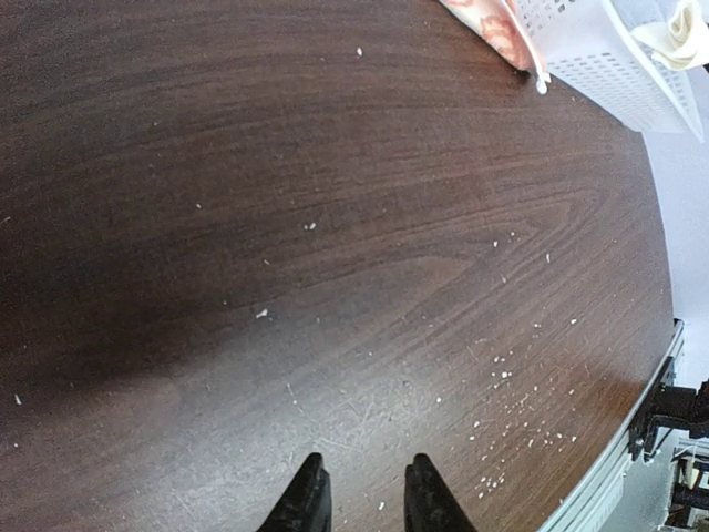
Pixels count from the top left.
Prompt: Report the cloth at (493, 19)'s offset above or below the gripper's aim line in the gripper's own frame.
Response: Up: 17.6 cm.

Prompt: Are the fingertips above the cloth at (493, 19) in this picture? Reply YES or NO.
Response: NO.

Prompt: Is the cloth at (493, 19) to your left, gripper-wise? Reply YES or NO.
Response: NO.

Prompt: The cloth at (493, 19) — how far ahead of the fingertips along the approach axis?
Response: Roughly 23.7 cm.

